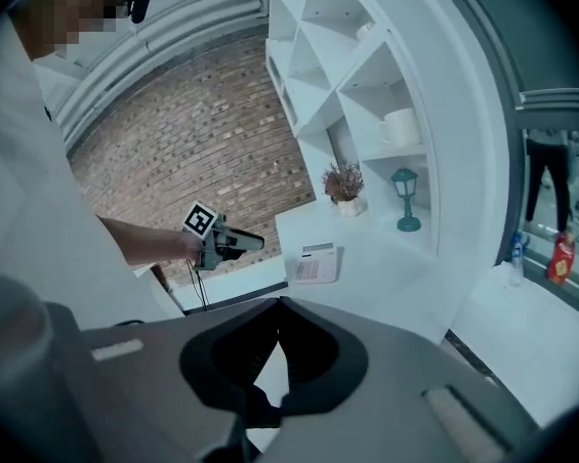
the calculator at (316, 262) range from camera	0.445 m
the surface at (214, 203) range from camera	1.223 m
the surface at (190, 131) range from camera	1.003 m
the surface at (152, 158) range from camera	1.005 m
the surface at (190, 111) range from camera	0.944 m
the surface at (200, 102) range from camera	0.936 m
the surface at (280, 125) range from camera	1.110 m
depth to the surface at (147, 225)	1.180 m
